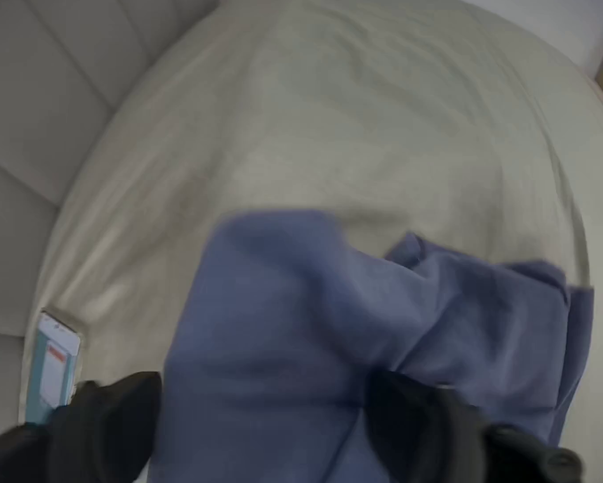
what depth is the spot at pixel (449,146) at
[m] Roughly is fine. 0.19 meters from the camera.
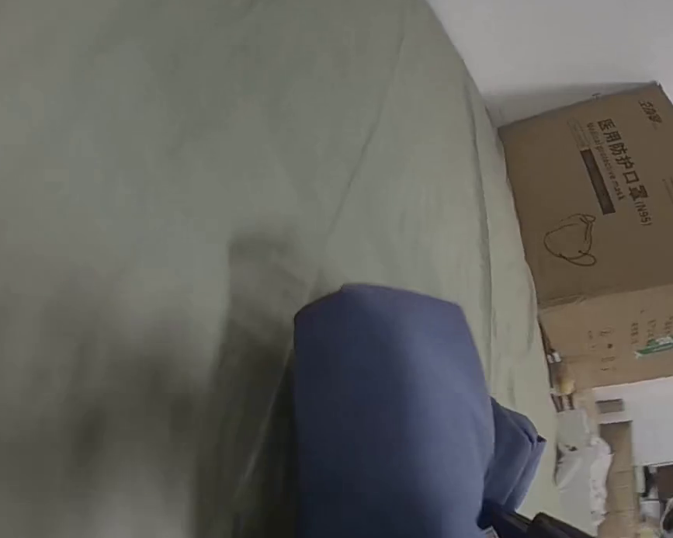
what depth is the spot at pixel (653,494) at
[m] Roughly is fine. 2.08 meters from the camera.
